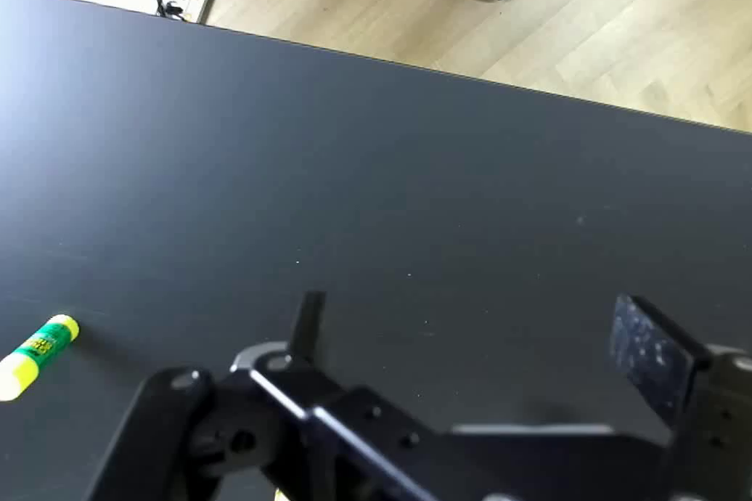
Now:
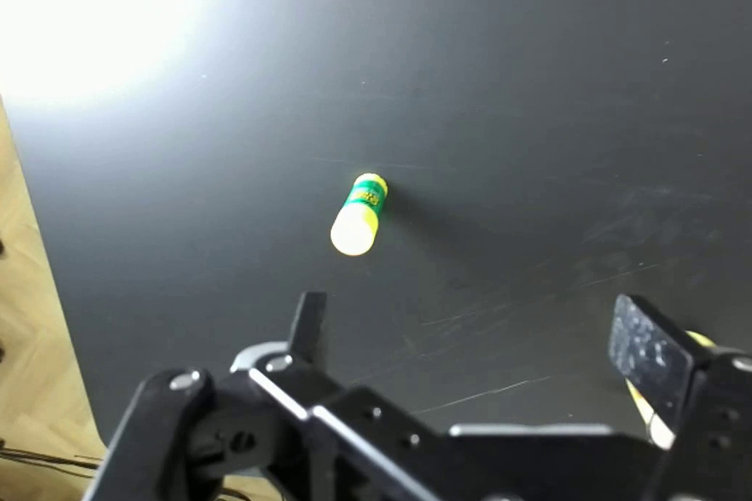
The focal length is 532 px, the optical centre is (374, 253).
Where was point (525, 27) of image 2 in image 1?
[194, 224]
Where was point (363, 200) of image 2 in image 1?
[30, 349]
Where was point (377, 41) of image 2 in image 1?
[73, 214]
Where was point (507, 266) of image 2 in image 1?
hidden
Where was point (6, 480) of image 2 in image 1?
out of view
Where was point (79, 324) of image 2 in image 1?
out of view
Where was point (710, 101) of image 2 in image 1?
[330, 293]
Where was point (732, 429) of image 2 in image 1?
on the gripper
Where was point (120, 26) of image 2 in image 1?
out of view
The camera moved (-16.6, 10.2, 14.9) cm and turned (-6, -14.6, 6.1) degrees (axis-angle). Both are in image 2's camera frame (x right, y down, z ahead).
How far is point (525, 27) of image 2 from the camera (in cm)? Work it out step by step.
Same point in image 1: (194, 224)
Lens distortion: small
Without the rotation = (194, 224) rotated by (6, 14.6, -6.1) degrees = (330, 182)
Disparity in x = 330 - 525 = -195 px
Pixels from centre = 330 - 374 = -44 px
Depth = (focal length · move right - pixels from centre · move ahead) / disparity = (532 · (-16.6) - (-44) · 14.9) / (-195) = (-8831.2 - (-655.6)) / (-195) = -8175.6 / (-195) = 41.9 cm
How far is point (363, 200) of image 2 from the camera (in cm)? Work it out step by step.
Same point in image 1: (30, 349)
Lens distortion: small
Without the rotation = (30, 349) rotated by (6, 14.6, -6.1) degrees = (209, 309)
Disparity in x = 209 - 363 = -154 px
Pixels from centre = 209 - 374 = -165 px
Depth = (focal length · move right - pixels from centre · move ahead) / disparity = (532 · (-16.6) - (-165) · 14.9) / (-154) = (-8831.2 - (-2458.5)) / (-154) = -6372.7 / (-154) = 41.4 cm
